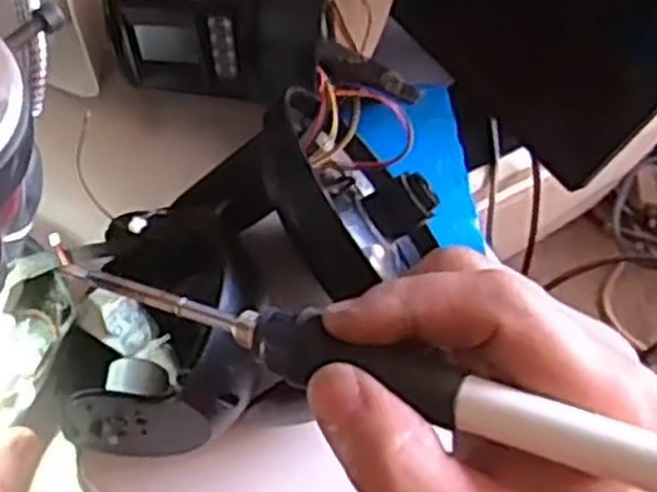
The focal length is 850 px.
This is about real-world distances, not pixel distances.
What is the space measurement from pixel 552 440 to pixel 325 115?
196 millimetres

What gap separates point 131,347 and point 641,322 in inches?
29.78

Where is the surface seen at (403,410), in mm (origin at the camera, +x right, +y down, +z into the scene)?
(17, 41, 232)

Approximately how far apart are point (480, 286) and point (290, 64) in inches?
7.19

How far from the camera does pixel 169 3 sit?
0.37m

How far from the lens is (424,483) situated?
225 mm

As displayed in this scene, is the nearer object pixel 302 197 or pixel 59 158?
pixel 302 197

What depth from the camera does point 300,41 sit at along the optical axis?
372 mm

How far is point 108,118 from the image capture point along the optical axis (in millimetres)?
442

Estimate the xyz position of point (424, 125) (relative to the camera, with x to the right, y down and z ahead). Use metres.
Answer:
(0.049, -0.065, 0.471)

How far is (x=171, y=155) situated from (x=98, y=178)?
4.1 cm

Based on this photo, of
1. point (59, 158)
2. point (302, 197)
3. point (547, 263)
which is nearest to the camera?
point (302, 197)

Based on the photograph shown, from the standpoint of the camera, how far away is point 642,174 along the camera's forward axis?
41.91 inches

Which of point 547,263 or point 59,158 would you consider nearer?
point 59,158

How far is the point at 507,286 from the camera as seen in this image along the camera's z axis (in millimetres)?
235

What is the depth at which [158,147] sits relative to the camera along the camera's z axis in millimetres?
447

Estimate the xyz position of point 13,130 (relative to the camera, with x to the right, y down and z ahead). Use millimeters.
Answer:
(-72, -26, 185)

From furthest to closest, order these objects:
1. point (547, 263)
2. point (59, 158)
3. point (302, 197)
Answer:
1. point (547, 263)
2. point (59, 158)
3. point (302, 197)

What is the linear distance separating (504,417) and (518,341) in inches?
0.76

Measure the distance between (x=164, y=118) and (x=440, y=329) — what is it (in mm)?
254

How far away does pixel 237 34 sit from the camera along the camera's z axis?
0.38 metres

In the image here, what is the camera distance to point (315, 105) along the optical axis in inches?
15.13
